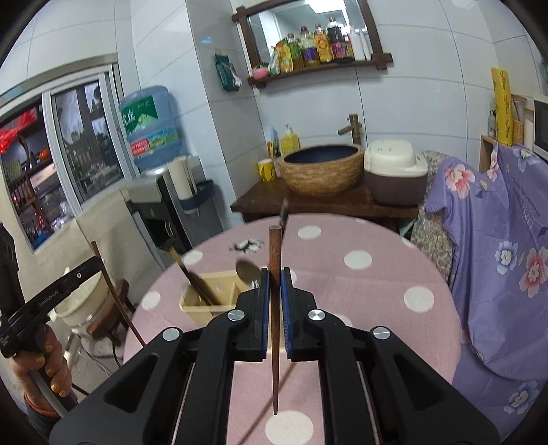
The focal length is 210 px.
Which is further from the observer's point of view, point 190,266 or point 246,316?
point 190,266

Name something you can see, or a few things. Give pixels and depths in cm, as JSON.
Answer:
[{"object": "cream utensil holder", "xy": [209, 301], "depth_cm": 31.7}, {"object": "spoon", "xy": [248, 272], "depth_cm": 29.5}, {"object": "desk", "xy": [360, 284], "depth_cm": 41.8}]

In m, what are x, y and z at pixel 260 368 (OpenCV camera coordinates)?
(-0.025, 0.257, 0.302)

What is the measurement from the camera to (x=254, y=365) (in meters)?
0.309

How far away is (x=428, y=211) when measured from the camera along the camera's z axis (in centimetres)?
56.1

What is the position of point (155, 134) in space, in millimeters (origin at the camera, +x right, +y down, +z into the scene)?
(-522, -378, 761)

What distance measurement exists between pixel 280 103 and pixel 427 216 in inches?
36.57

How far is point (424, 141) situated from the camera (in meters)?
0.826

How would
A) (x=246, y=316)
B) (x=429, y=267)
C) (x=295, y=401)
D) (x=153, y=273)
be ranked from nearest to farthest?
1. (x=246, y=316)
2. (x=295, y=401)
3. (x=429, y=267)
4. (x=153, y=273)

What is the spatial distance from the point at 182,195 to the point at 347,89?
935 millimetres

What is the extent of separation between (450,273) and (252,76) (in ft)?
4.276

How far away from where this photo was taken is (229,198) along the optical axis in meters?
1.034

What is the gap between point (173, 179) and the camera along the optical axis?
802 millimetres

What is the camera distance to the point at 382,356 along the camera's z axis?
5.0 centimetres

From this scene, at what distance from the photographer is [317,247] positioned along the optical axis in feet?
1.854

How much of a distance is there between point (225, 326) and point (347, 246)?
51.1 centimetres

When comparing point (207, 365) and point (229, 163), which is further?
point (229, 163)

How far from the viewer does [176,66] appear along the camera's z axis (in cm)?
72.4
